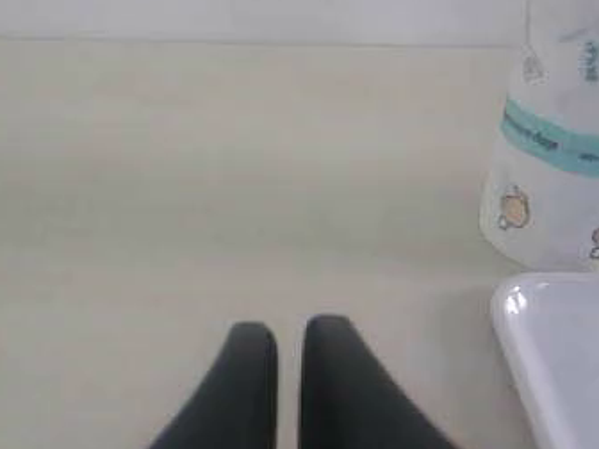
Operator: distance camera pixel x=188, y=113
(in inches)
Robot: approximately 22.2 in
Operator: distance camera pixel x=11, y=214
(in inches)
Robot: approximately 18.0 in
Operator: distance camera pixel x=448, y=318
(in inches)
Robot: approximately 15.9 in
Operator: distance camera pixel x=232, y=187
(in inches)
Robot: approximately 19.3 in
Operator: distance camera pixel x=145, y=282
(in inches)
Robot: approximately 16.3 in
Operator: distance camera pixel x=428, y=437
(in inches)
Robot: approximately 3.4 in
